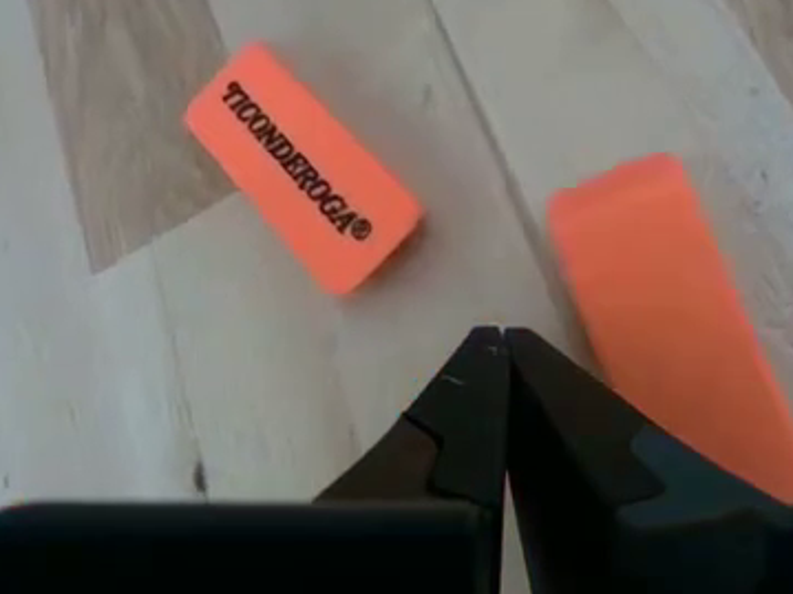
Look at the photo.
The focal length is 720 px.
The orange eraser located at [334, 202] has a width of 20 millimeters.
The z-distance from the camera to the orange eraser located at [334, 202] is 122 millimeters.
